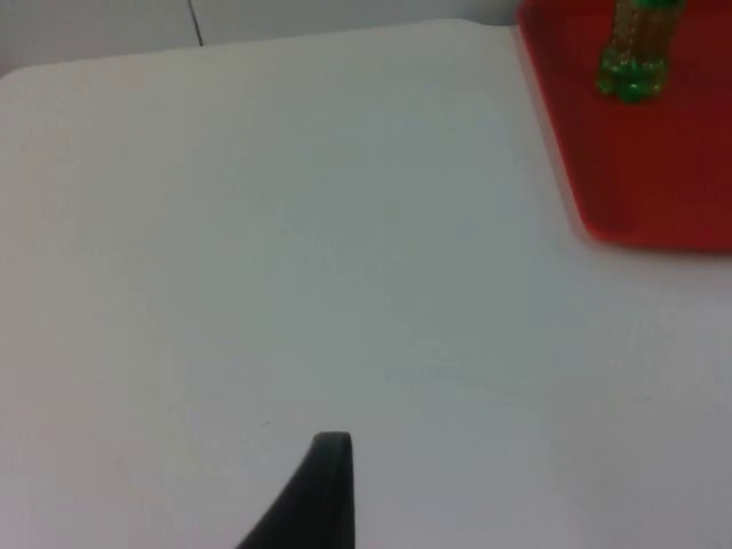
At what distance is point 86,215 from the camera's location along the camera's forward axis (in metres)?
0.576

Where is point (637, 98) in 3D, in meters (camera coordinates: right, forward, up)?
(0.238, 0.631, 0.168)

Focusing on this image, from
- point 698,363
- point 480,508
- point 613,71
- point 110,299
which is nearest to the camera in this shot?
point 480,508

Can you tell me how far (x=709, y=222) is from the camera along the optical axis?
1.756 feet

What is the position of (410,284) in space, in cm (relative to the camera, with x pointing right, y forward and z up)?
(2.9, 51.2, 0.2)

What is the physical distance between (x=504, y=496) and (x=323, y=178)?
0.305 metres

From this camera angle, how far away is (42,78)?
707 mm

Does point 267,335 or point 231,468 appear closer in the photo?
point 231,468

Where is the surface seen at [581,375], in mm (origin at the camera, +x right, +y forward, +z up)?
(136, 455, -57)

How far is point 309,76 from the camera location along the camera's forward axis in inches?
27.09

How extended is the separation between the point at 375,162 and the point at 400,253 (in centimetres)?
10.8

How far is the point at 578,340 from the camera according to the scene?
0.473 m

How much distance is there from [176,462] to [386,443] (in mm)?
128

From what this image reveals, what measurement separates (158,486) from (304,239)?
214mm

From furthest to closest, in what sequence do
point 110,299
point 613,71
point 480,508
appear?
1. point 613,71
2. point 110,299
3. point 480,508

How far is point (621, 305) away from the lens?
49.0 centimetres

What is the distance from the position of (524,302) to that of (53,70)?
53.4 centimetres

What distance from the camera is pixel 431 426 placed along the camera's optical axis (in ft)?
1.432

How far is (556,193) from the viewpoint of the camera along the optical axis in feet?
1.855

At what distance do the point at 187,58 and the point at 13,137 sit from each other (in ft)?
0.603

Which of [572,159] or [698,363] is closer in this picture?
[698,363]

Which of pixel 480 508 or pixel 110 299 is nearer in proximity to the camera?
pixel 480 508

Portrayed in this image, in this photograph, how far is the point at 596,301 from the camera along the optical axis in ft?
1.620
